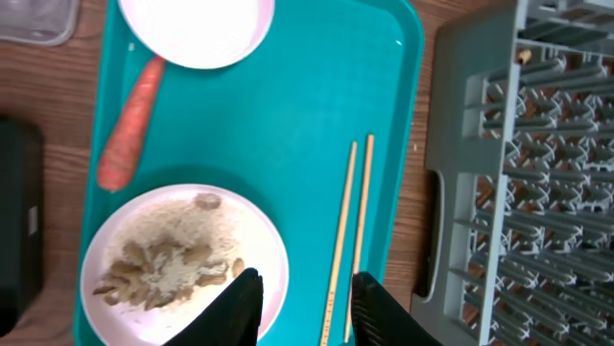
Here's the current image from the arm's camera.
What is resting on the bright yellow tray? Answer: The tray is teal; it holds white plates, two thin sticks and a reddish elongated object.
In the left-right direction, how far is the point seen at (129, 125) from the fingers? Answer: About 153 mm left.
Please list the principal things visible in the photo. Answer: A teal tray, white plates, brown pieces, two thin sticks, a reddish elongated object, a grey metal rack and dark gripper tips.
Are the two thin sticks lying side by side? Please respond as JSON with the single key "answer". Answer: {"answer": "yes"}
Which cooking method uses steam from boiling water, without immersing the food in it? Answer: Steaming.
By how much should the gripper move forward to bring its tips level with the point seen at (129, 125)? Answer: Estimated 186 mm.
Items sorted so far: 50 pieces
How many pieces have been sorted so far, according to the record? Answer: 50 pieces
In your own frame, how far and which ways do you need to move to touch the white bowl seen at (197, 28)? Answer: 100 mm left, 67 mm up and 238 mm forward.
